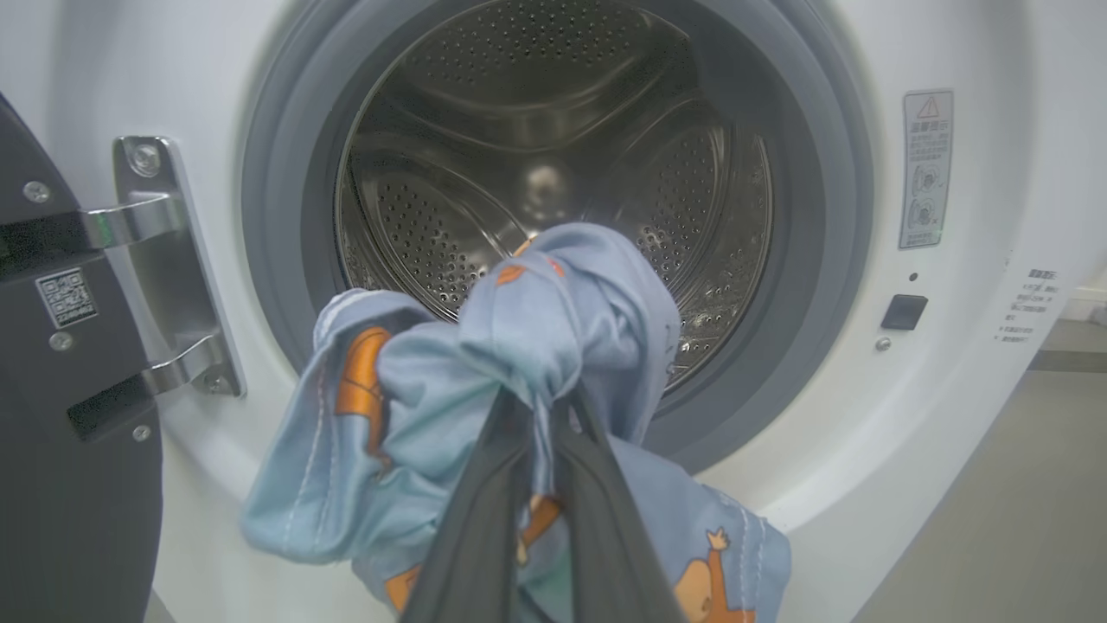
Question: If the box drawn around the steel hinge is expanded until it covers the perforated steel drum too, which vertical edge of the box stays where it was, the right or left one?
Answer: Left.

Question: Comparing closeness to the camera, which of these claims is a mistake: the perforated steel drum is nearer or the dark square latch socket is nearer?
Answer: The perforated steel drum is nearer.

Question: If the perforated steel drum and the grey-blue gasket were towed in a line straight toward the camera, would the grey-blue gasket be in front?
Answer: Yes.

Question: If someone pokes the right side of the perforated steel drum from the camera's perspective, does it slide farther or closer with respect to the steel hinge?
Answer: Closer.

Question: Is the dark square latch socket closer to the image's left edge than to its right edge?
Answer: No.

